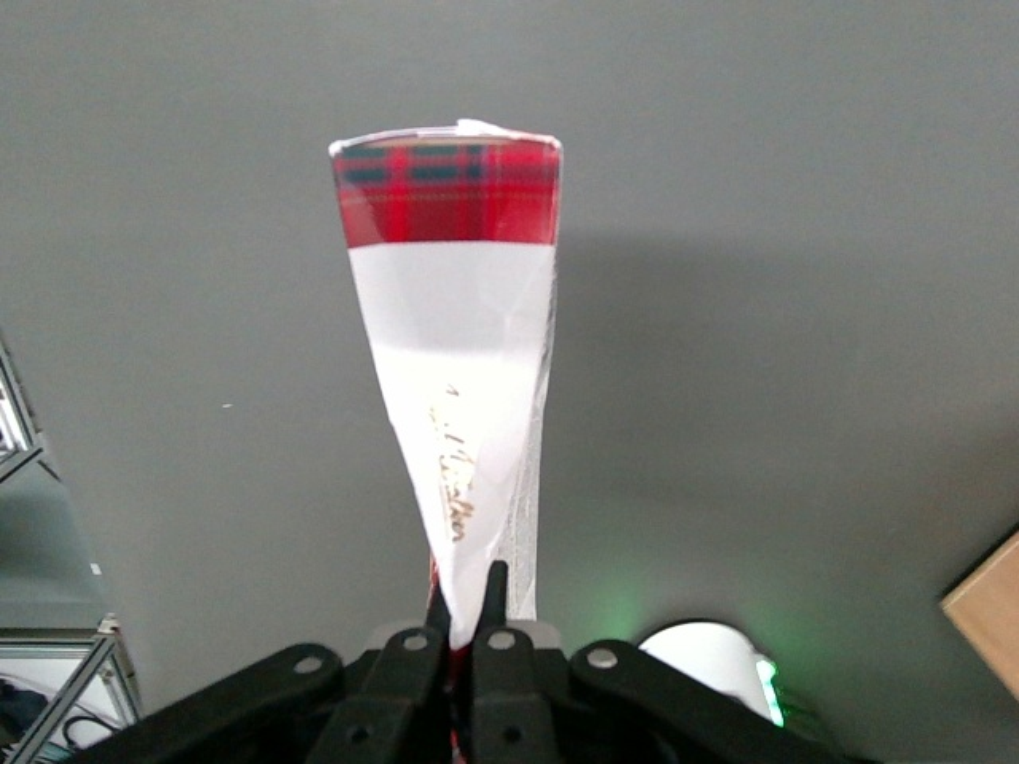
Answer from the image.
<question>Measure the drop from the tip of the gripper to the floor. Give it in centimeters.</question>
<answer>The tips are 38.6 cm up.</answer>
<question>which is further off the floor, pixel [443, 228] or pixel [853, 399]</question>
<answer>Pixel [443, 228] is higher.</answer>
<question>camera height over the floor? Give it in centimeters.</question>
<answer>It's 51.0 cm up.</answer>
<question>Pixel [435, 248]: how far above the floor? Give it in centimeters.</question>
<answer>Its height is 38.2 cm.</answer>
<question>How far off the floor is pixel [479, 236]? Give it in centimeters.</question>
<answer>It's 38.1 cm up.</answer>
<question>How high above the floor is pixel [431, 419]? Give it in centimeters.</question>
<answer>It's 39.7 cm up.</answer>
